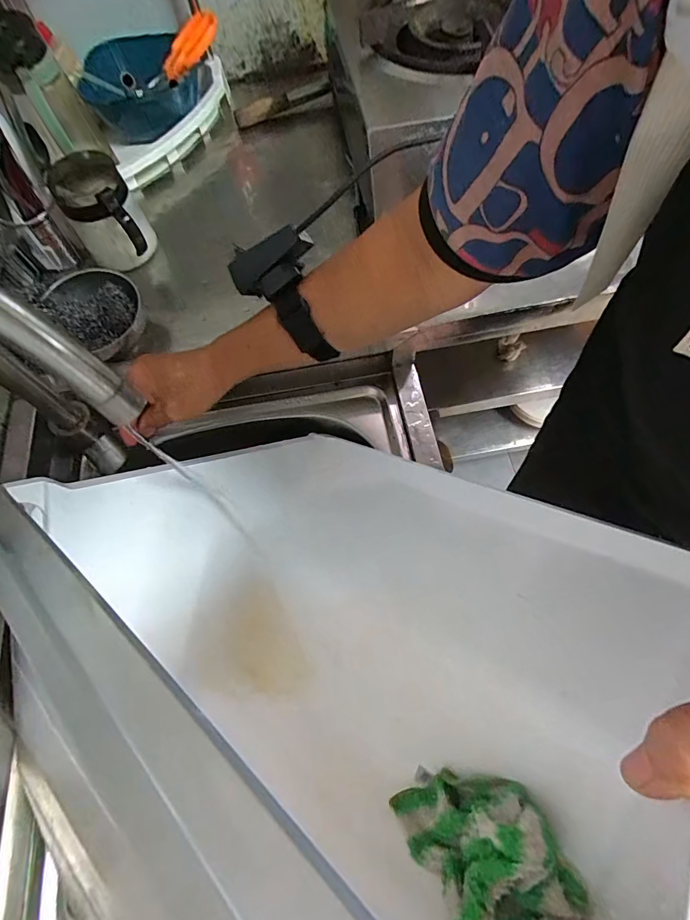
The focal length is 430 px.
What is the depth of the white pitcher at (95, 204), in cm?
53.9
